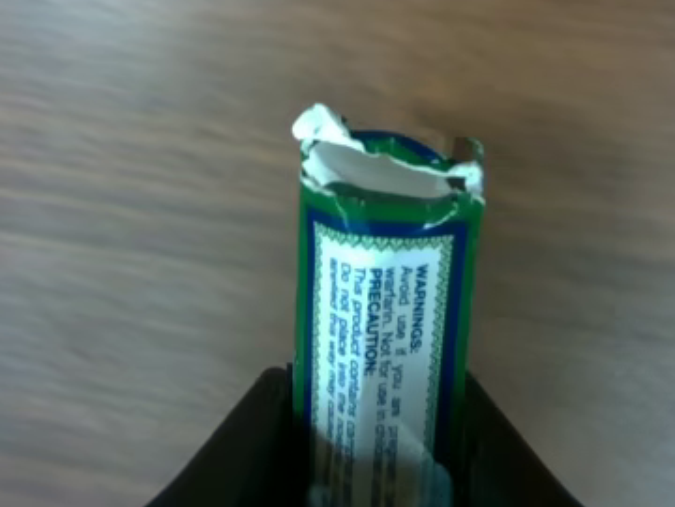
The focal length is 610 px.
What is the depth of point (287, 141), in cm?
12.3
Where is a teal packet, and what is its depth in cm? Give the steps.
Pixel: (389, 194)
Endpoints: (297, 308), (469, 308)
Size in the image = 469 - 297 = 172 px
Actual size ≈ 2.0 cm
Distance from the camera = focal length × actual size / size in the image = 610 × 2.0 / 172 = 7.1 cm
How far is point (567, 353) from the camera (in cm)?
12.8
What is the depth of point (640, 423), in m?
0.131
